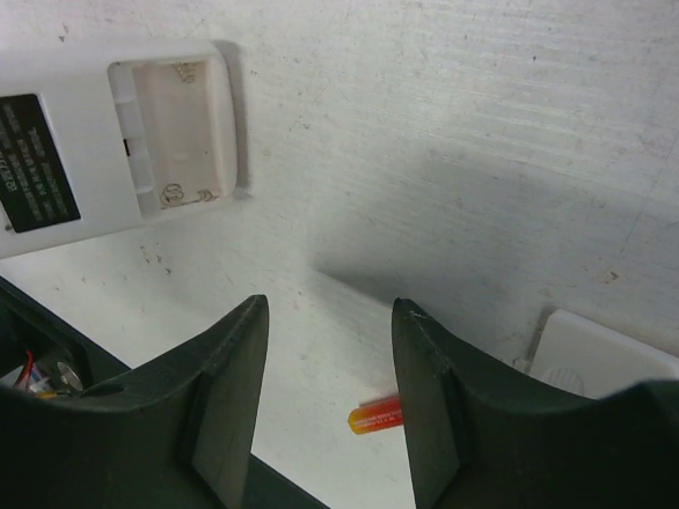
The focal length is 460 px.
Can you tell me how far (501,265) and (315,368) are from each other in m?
0.099

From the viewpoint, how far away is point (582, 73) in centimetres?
9.3

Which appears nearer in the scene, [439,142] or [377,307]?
[439,142]

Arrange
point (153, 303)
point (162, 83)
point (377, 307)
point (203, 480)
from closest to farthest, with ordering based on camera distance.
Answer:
point (203, 480) < point (162, 83) < point (377, 307) < point (153, 303)

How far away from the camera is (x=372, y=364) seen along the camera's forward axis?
172 millimetres

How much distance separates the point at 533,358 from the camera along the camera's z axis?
132 millimetres

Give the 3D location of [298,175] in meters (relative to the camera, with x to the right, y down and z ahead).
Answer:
(-0.013, -0.026, 0.148)

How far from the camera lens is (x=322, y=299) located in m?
0.170

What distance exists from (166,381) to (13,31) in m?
0.205

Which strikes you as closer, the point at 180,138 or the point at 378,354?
the point at 180,138

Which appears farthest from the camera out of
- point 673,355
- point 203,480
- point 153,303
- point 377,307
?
point 153,303

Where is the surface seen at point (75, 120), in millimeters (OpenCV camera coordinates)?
(-71, -36, 121)

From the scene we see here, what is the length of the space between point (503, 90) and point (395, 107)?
0.091 ft

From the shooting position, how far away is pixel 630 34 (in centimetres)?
8.6

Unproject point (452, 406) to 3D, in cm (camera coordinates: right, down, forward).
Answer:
(1.9, 2.5, 7.6)

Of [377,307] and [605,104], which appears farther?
[377,307]

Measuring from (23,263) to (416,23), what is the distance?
13.54 inches

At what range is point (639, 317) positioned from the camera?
4.33 inches

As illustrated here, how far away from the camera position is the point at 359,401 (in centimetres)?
18.7

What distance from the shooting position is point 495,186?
0.375ft

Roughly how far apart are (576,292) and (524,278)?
1.3 centimetres

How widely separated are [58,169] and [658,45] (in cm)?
14.4

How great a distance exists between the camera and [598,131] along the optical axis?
9.6 cm
